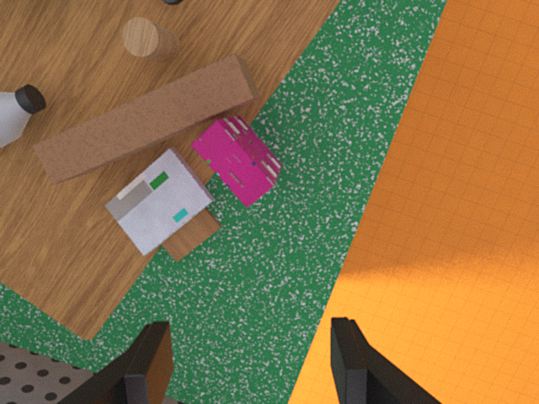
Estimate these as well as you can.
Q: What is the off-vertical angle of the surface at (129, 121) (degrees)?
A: Roughly 90°
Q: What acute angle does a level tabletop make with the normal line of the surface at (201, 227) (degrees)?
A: Roughly 90°
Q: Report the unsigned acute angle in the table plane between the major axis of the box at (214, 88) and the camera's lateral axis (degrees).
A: Roughly 23°
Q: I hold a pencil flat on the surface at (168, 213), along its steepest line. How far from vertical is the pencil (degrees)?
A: Roughly 82°
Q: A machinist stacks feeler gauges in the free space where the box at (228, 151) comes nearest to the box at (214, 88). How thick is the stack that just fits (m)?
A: Roughly 0.007 meters
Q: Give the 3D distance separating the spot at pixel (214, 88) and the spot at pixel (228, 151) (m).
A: Roughly 0.076 meters
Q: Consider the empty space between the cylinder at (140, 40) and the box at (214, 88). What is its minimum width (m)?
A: Roughly 0.031 meters
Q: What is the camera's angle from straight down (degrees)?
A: Roughly 15°
